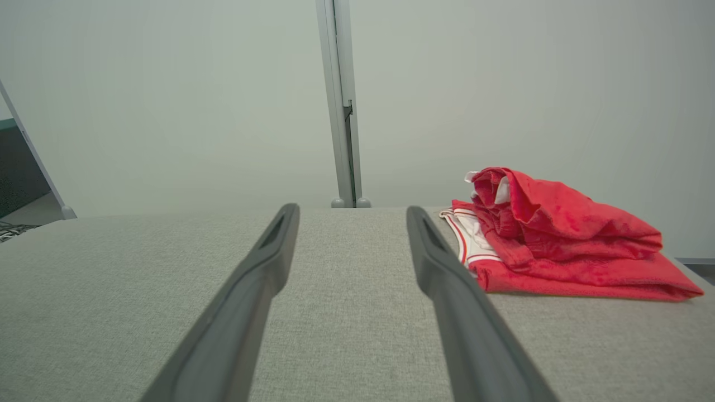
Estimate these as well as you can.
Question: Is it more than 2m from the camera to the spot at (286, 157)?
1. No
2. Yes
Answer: 1. No

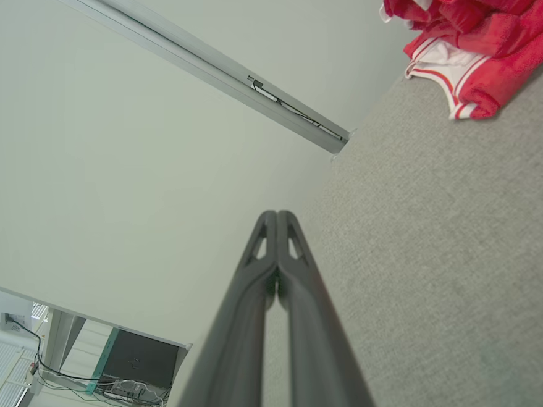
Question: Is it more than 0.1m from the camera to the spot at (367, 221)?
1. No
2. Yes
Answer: 2. Yes

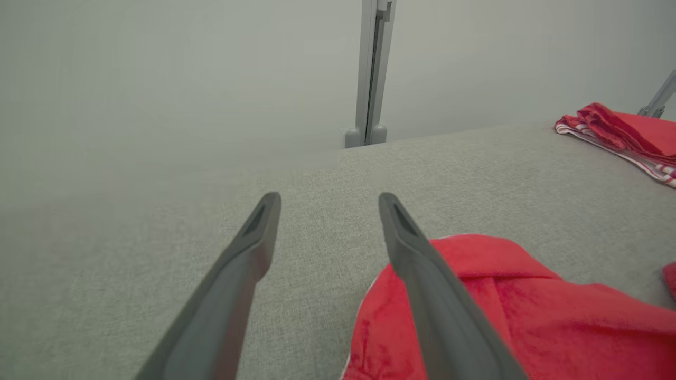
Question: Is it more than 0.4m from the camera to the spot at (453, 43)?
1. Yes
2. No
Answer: 1. Yes

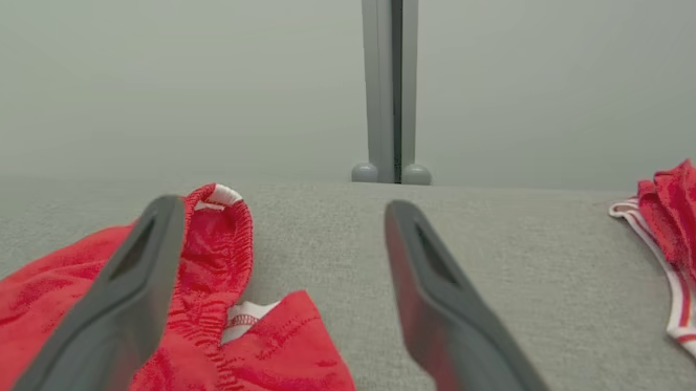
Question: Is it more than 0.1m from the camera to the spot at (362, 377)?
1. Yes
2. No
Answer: 1. Yes

